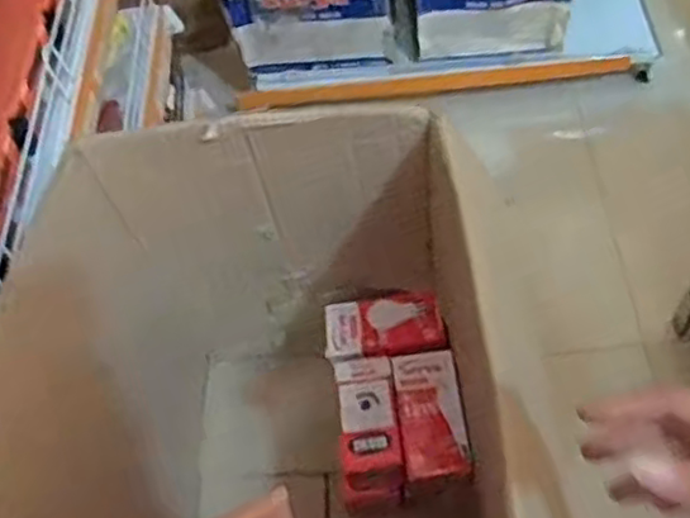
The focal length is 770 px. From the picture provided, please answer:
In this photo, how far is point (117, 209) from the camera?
70.4cm

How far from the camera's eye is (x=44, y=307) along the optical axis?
24.47 inches

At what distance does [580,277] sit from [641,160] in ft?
1.091

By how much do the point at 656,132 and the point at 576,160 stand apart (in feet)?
0.779

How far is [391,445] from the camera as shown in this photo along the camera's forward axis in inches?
31.80

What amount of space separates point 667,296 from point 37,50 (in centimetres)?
123.8

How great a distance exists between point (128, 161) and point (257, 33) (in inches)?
40.40

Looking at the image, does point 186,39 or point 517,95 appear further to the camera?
point 186,39

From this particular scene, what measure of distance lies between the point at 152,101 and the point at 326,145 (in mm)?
485

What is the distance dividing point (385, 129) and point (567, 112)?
131.7cm

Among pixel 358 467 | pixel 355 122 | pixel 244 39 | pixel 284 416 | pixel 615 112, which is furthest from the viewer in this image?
pixel 615 112

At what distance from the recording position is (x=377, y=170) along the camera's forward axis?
27.80 inches

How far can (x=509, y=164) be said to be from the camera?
188.0 centimetres

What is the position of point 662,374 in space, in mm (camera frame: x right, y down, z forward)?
(620, 224, 1458)

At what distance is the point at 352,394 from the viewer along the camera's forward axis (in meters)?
0.847

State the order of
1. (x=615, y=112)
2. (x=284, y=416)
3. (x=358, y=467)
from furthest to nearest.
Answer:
(x=615, y=112), (x=284, y=416), (x=358, y=467)

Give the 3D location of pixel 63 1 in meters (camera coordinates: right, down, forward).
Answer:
(-0.303, -0.281, 0.856)

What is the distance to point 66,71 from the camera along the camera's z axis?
0.833 meters

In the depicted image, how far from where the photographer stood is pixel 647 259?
1.574 meters

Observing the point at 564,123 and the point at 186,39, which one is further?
the point at 186,39

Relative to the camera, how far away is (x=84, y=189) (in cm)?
66.1

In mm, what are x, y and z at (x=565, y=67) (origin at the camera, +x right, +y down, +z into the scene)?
(524, -455, 1766)

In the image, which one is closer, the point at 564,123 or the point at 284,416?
the point at 284,416
